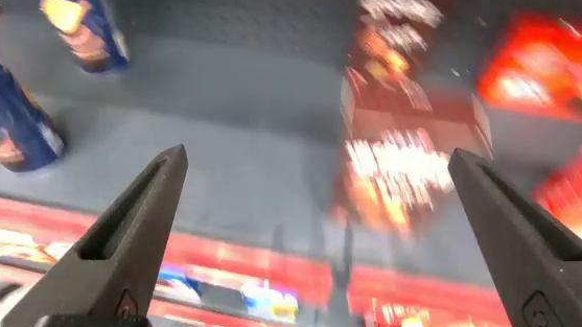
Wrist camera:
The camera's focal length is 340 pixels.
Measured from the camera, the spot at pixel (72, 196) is 35cm away.
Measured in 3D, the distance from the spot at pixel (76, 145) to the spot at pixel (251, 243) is 24cm.
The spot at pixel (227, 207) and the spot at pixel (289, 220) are 7cm apart.
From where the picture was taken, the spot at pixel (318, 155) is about 39cm away.
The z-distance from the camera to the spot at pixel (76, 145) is 40cm.
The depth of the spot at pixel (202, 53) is 49cm.
